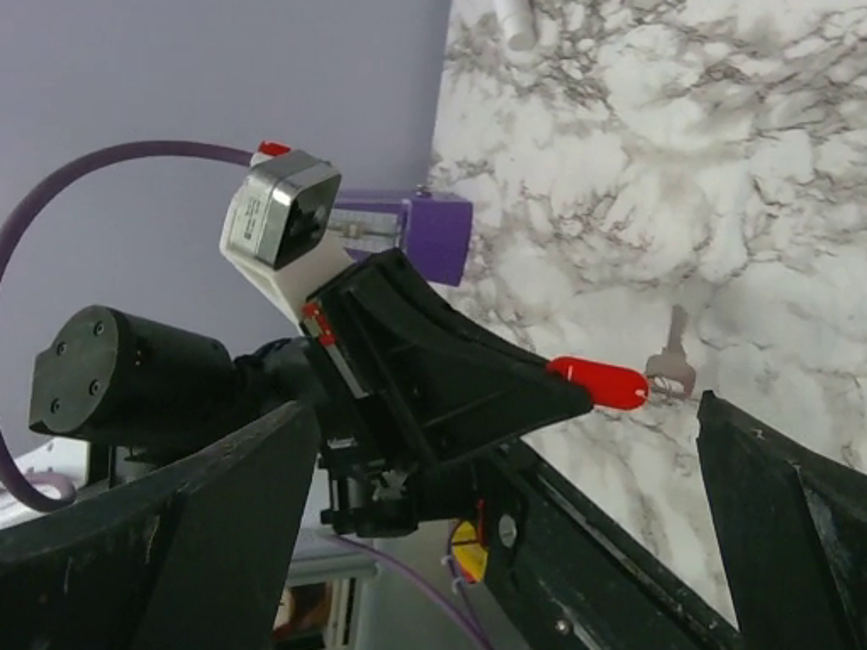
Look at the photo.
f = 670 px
<question>If the next step is grabbing the red tag at column 615, row 386, which way, right or left in the camera image, should the gripper head?</question>
<answer>Right</answer>
<question>Camera's-eye view: which sideways move, right or left, would risk hitting the thin silver key at column 671, row 375?</question>
<answer>Right</answer>
